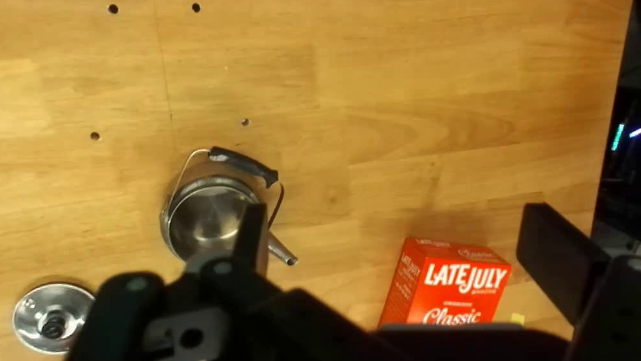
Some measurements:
[INFO] lidless steel kettle (x, y): column 207, row 218
